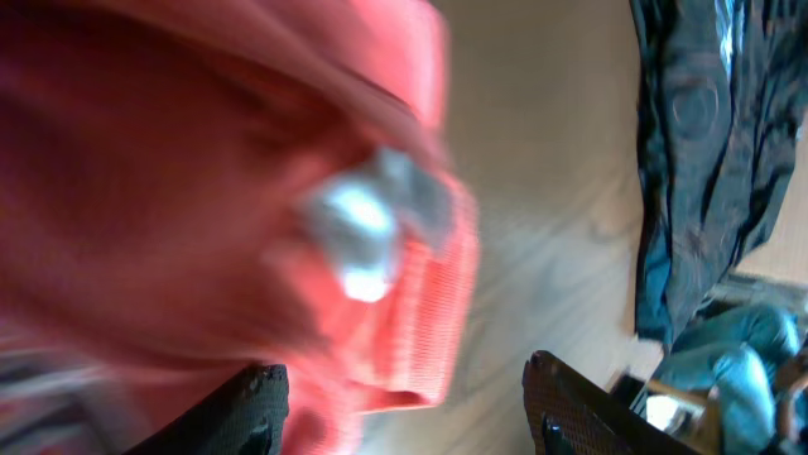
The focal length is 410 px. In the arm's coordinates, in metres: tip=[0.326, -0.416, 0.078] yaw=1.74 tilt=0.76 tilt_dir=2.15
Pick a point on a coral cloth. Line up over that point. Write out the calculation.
Coral cloth: at (190, 106)
Spot straight below the gripper: (261, 286)
Offset right in the image ≈ -0.020 m
Offset up in the image ≈ 0.064 m
Image right, in the arm's axes = (cos(yaw), sin(yaw)) = (cos(1.74), sin(1.74)) = (-0.168, 0.986)
Image up, in the arm's axes = (-sin(yaw), cos(yaw)) = (-0.986, -0.168)
Move = offset right × image right + offset up × image up = -0.020 × (-0.168, 0.986) + 0.064 × (-0.986, -0.168) = (-0.060, -0.030) m
New position = tip + move = (0.326, -0.416) + (-0.060, -0.030) = (0.266, -0.446) m
Length of the move = √((-0.060)² + (-0.030)²) = 0.067 m
Already lined up (within 0.02 m)? 0.067 ≥ 0.02, so no
